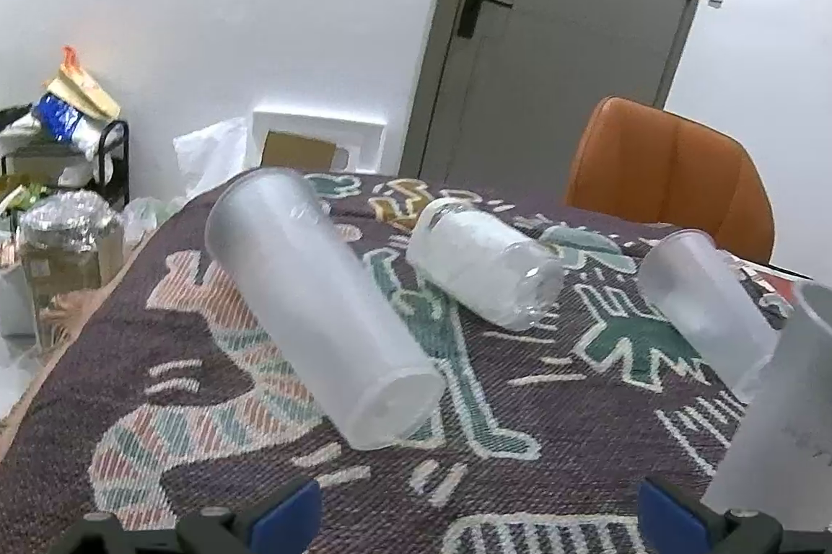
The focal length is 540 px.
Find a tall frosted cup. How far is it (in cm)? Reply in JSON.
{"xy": [308, 291], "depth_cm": 26.6}
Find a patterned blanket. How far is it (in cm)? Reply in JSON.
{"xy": [501, 515], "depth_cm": 24.8}
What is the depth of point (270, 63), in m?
1.426
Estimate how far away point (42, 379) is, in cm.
23.8
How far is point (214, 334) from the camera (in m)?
0.301
